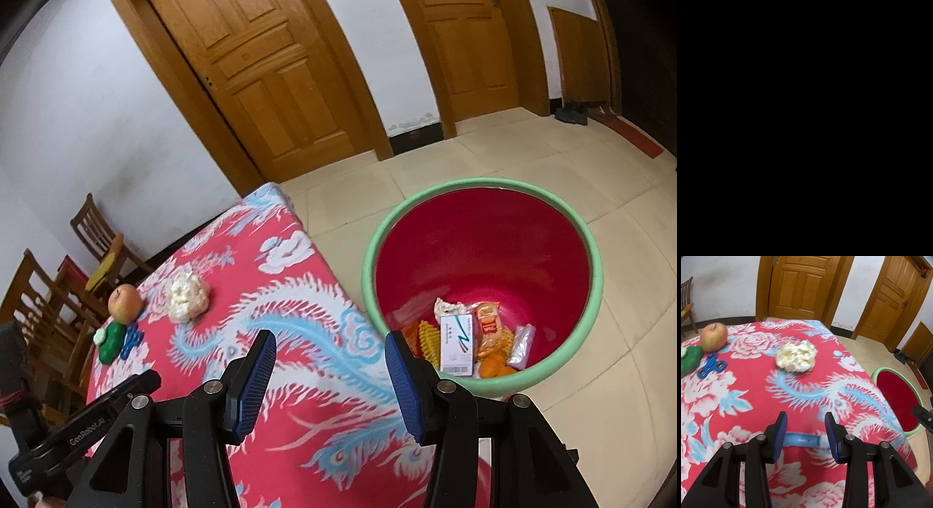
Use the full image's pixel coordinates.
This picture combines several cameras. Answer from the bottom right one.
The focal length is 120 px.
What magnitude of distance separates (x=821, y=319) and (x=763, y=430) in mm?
1718

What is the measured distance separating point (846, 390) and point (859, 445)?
161 millimetres

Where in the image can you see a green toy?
[688,361]

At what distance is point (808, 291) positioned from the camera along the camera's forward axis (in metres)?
1.233

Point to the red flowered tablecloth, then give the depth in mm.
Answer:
[755, 380], 195 mm

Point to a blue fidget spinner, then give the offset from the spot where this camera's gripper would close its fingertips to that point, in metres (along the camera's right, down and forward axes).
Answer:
[711, 367], offset (-0.190, -0.067, 0.052)

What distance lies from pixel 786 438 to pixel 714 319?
1.882 m

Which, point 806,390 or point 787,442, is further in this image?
point 806,390

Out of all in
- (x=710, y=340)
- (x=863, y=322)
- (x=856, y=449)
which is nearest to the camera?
(x=856, y=449)

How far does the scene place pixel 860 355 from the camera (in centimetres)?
137.7

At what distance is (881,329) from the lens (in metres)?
1.647

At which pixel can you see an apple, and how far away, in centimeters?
(713,337), 17.9 centimeters

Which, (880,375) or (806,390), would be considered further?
(880,375)

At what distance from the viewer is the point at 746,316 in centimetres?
122.7

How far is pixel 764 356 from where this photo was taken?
235mm

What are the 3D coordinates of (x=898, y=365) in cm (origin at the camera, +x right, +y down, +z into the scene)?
(153.4, -29.0, 155.3)

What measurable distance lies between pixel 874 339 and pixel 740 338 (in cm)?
220.2

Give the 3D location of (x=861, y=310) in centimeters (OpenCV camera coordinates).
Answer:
(69.8, -93.0, 121.8)

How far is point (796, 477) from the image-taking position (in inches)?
4.57

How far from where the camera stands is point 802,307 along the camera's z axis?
1.427 meters

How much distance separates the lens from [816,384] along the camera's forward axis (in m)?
0.214

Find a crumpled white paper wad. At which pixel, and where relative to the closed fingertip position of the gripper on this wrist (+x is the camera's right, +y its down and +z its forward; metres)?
[796,358], offset (-0.018, -0.076, 0.063)
